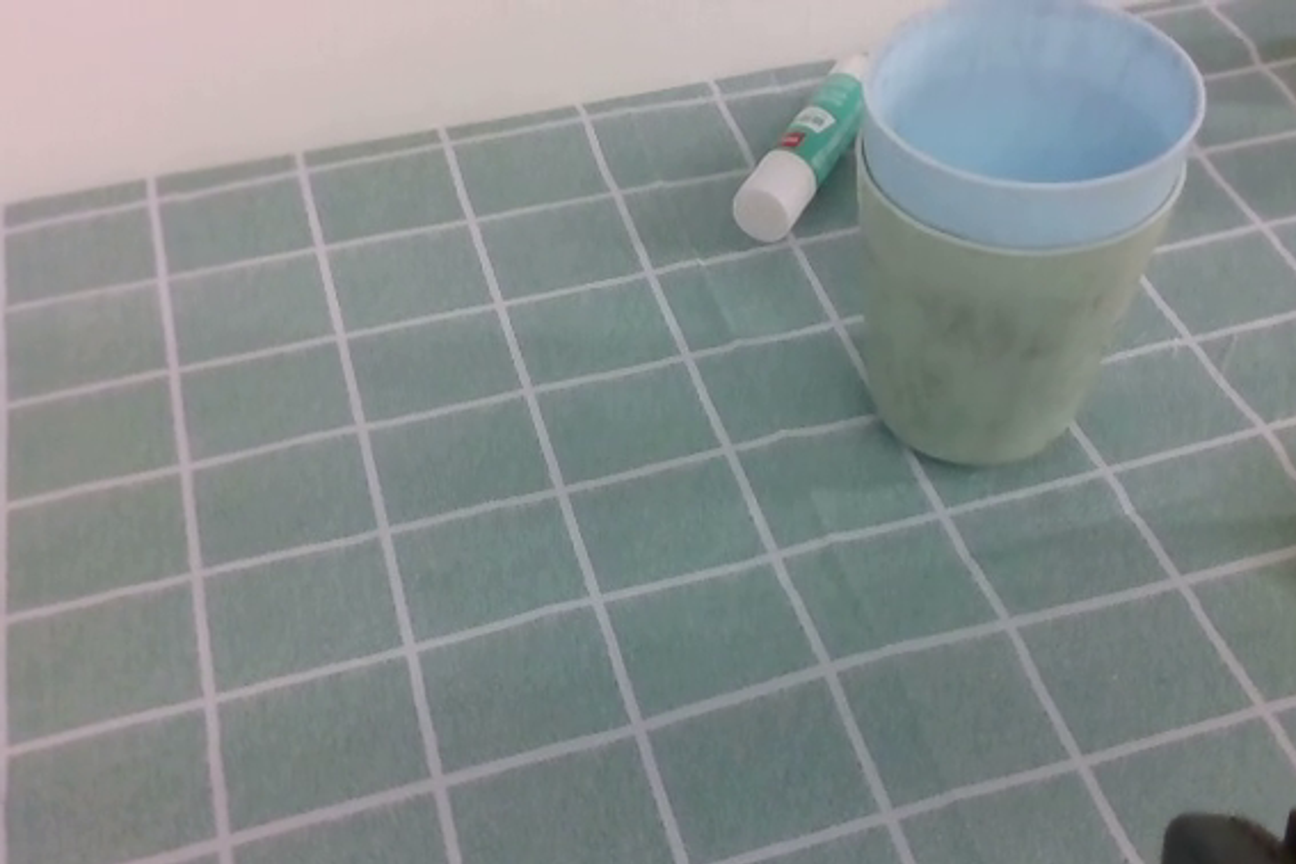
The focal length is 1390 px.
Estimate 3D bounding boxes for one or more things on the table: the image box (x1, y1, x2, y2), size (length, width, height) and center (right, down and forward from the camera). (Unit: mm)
1. green plastic cup: [859, 149, 1184, 466]; [72, 25, 82]; [86, -18, 356] mm

